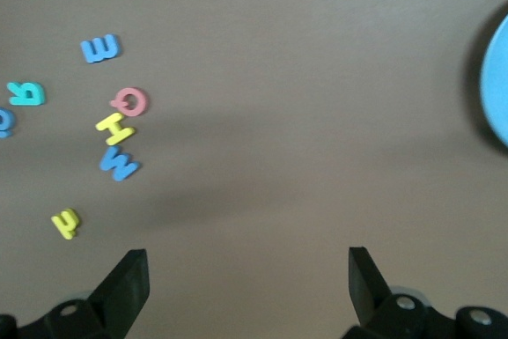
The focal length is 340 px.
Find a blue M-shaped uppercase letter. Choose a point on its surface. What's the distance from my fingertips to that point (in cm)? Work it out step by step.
Where the fingertips would meet: pixel (248, 253), depth: about 16.4 cm
Blue M-shaped uppercase letter: pixel (99, 48), depth: about 36.5 cm
Forward = object depth - fingertip depth = 36.5 - 16.4 = 20.1 cm
Right of the fingertips: about -17.4 cm
Down from the fingertips: about -14.6 cm
Distance = sqrt(forward^2 + right^2 + down^2) = sqrt(20.1^2 + (-17.4)^2 + (-14.6)^2) = 30.3 cm
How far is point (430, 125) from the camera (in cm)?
38.4
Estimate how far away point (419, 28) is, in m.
0.36
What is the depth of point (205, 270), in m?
0.43
